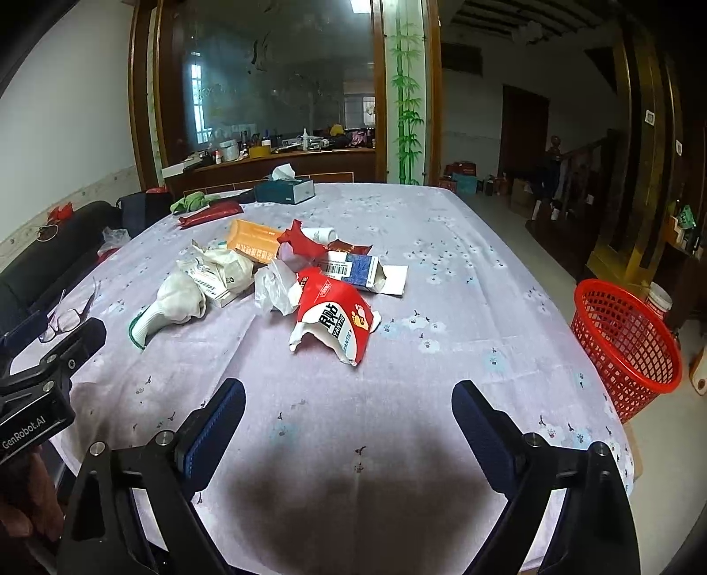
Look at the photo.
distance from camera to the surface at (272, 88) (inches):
40.5
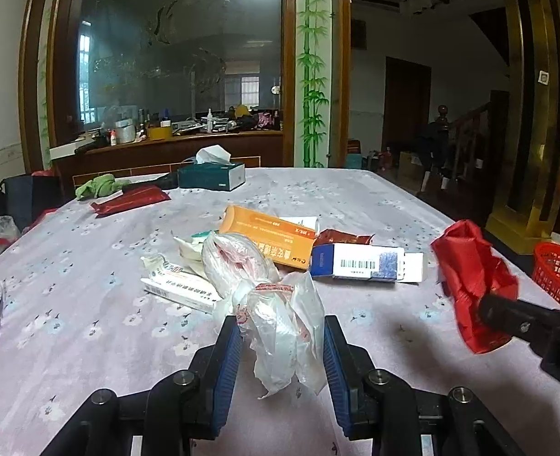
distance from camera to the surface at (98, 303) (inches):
10.0
